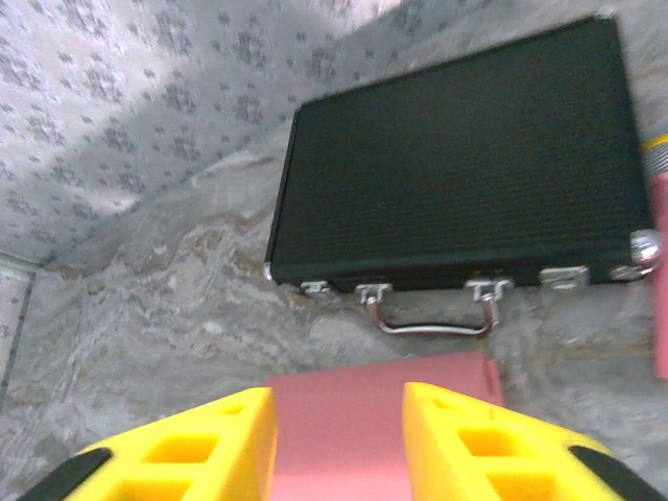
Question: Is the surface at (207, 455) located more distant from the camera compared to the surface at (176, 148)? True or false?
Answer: False

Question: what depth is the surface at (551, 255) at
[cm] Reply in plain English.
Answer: Depth: 25.8 centimeters.

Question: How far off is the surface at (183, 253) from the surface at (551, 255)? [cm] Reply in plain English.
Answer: Approximately 45.3 centimeters.

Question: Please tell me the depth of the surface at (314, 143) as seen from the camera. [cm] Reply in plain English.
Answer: Around 40.7 centimeters.

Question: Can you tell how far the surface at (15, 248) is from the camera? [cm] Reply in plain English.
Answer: Looks like 72.8 centimeters.

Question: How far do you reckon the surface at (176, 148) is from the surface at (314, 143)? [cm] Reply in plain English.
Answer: Straight line: 27.8 centimeters.

